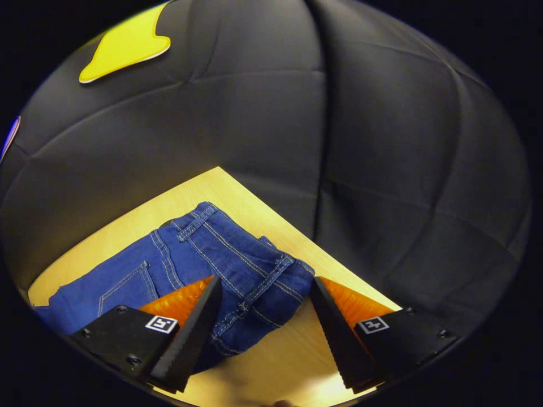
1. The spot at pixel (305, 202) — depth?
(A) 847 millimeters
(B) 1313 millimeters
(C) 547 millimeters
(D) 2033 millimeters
(C)
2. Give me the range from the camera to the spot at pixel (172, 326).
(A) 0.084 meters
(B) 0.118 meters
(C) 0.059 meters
(C)
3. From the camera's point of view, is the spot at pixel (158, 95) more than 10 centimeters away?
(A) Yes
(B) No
(A)
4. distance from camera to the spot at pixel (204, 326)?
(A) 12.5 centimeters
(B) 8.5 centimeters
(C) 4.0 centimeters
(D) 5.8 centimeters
(B)
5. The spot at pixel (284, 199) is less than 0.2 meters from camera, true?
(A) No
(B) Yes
(A)
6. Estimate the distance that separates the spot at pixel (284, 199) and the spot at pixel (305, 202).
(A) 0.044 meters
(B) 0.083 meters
(B)
